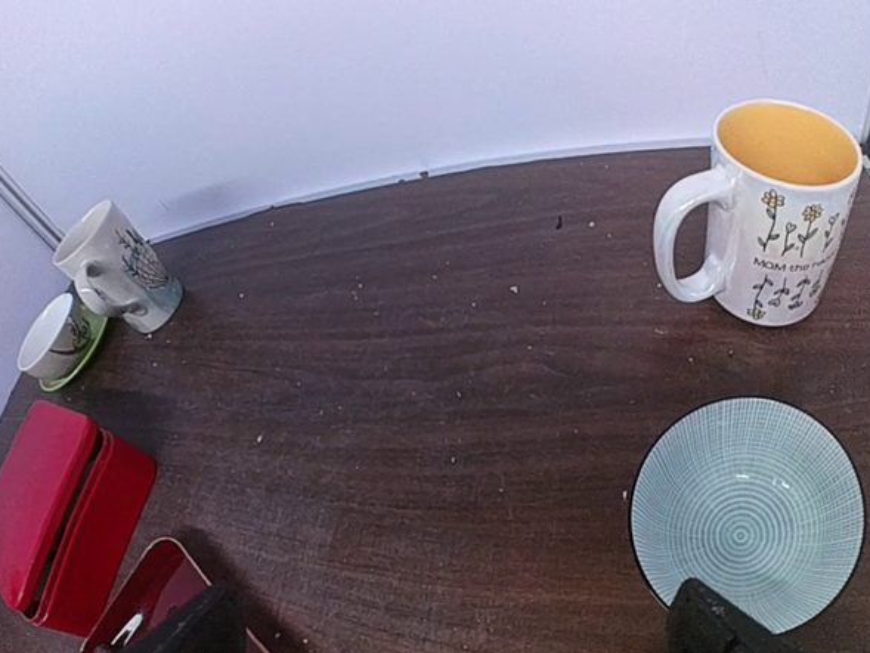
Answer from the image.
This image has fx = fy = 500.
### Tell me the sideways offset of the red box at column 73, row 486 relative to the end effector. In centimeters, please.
Left by 30.1cm

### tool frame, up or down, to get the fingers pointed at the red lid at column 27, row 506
Down

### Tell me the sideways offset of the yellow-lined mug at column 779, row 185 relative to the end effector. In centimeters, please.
Right by 15.7cm

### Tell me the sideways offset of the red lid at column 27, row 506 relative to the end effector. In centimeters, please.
Left by 36.4cm

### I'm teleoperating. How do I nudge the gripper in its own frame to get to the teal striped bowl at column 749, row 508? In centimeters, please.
Right by 15.1cm; down by 7.1cm; forward by 10.1cm

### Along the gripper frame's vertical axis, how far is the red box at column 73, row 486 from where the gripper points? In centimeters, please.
Down by 13.8cm

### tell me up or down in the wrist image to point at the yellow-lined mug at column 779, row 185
Up

